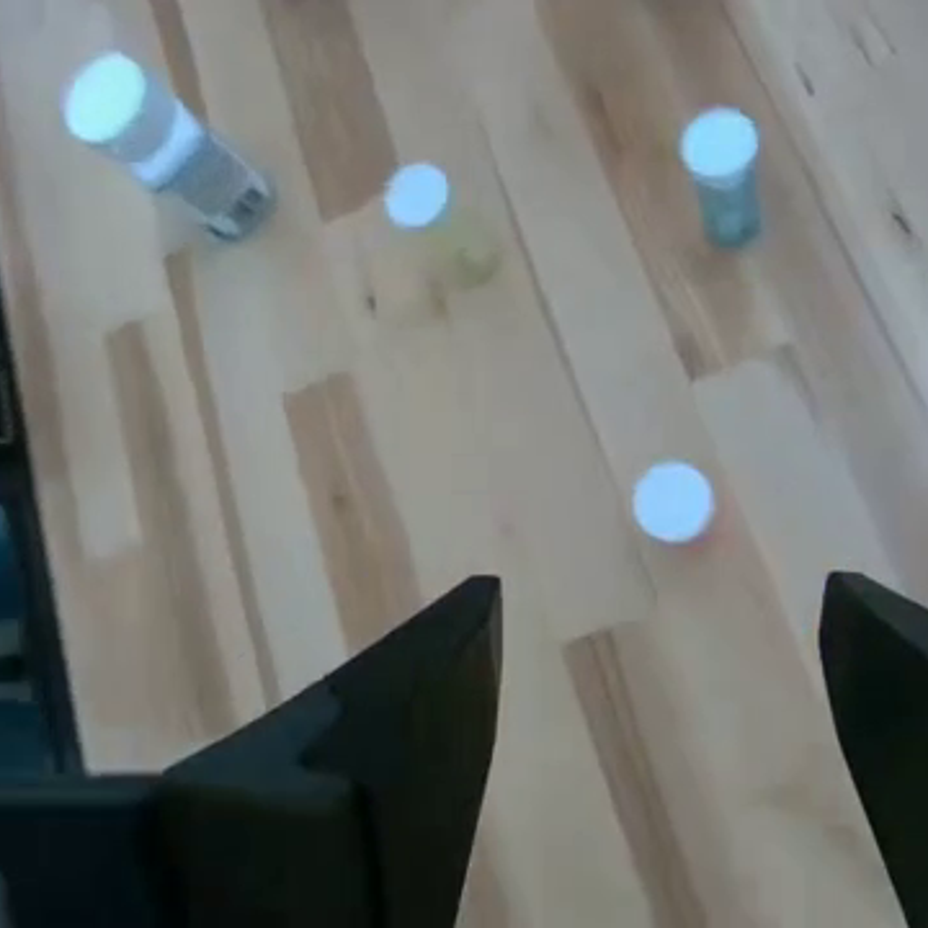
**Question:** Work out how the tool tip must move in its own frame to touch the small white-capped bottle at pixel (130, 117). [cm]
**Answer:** left 19.7, up 7.1, forward 27.0

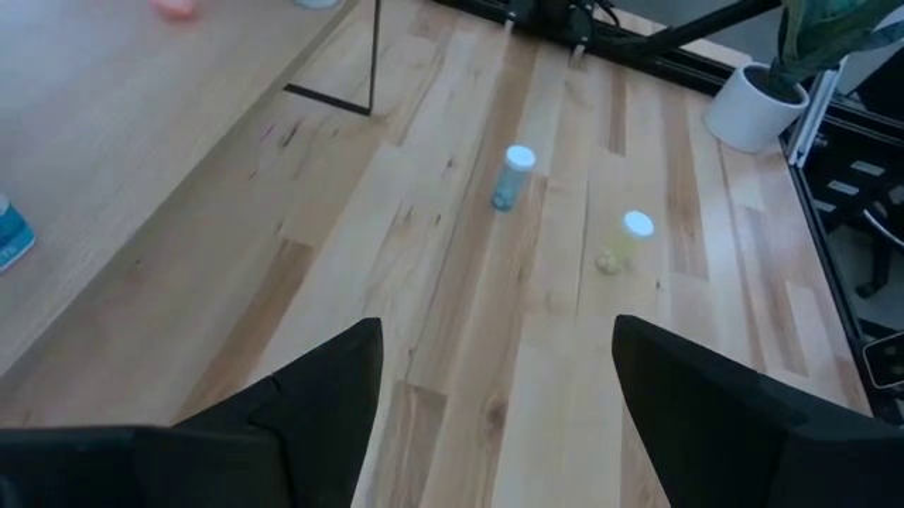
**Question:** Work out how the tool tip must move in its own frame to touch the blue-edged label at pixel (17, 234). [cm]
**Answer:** left 16.8, up 0.8, forward 5.9

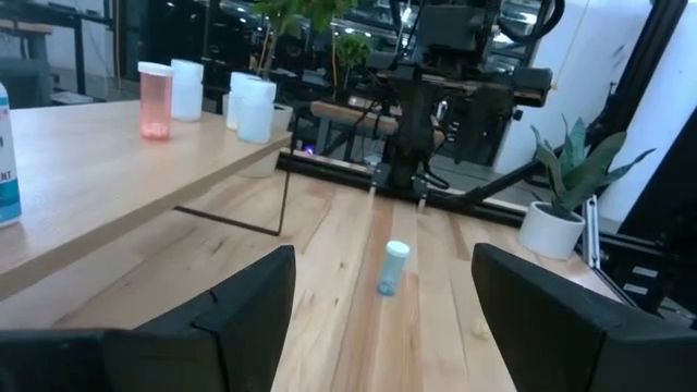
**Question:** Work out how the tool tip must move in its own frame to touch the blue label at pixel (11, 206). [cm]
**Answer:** left 15.4, up 0.2, forward 4.1

